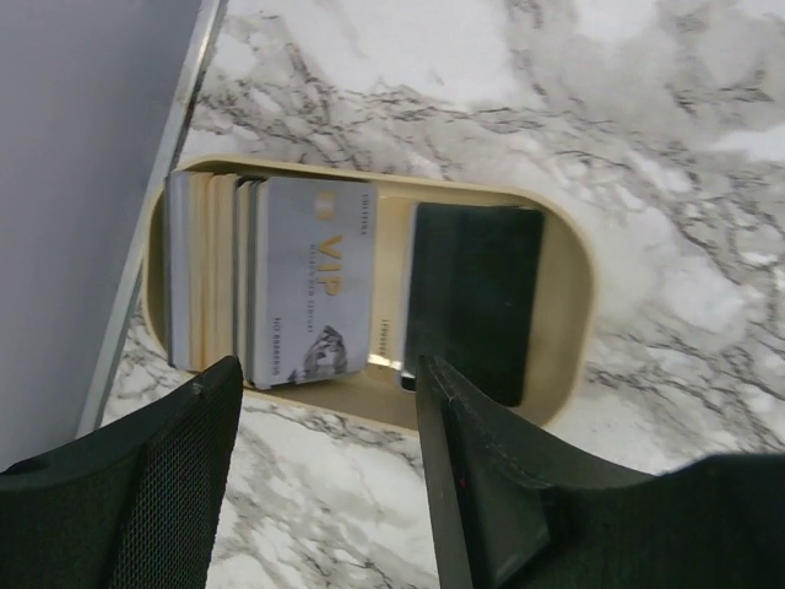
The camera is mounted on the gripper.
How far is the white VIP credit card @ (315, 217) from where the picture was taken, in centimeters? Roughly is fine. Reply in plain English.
It's roughly 22cm from the lens.

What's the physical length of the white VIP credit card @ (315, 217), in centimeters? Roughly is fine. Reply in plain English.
Roughly 9cm.

